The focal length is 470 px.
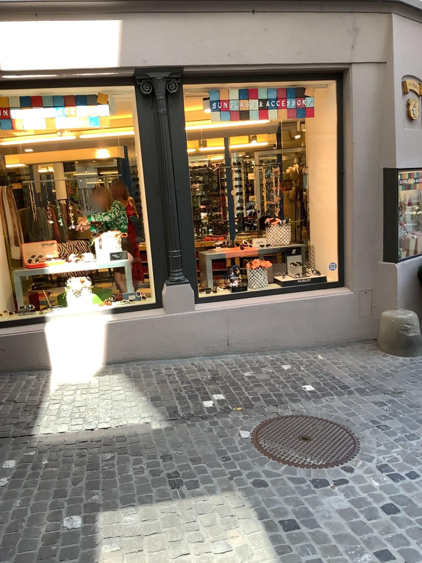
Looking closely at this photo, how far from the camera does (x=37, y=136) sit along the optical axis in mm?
4355

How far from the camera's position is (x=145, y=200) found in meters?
4.61

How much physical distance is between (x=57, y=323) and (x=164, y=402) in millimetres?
1420

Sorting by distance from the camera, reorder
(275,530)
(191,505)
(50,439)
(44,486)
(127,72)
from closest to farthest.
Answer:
1. (275,530)
2. (191,505)
3. (44,486)
4. (50,439)
5. (127,72)

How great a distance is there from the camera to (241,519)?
7.83 feet

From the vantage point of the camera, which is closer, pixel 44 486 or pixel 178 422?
pixel 44 486

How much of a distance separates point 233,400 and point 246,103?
285cm

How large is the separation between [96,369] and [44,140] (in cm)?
223

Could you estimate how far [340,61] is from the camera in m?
4.61

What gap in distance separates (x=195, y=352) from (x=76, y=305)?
4.22 ft

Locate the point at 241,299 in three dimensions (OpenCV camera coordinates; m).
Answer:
(0.32, 0.20, 4.96)

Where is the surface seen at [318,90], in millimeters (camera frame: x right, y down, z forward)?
(1119, -1985, 4922)

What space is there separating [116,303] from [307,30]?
128 inches

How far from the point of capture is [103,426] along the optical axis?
11.4 ft

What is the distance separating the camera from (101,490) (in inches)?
105

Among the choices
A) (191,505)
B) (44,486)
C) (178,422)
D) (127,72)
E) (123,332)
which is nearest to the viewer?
(191,505)

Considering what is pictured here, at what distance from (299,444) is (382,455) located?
53 cm

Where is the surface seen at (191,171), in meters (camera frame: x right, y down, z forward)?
(-0.22, -1.13, 4.92)

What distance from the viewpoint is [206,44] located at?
14.1 ft

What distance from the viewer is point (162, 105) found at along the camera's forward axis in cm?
443

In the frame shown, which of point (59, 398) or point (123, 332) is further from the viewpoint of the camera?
point (123, 332)

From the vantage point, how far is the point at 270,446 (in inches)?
122

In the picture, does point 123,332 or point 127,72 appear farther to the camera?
point 123,332
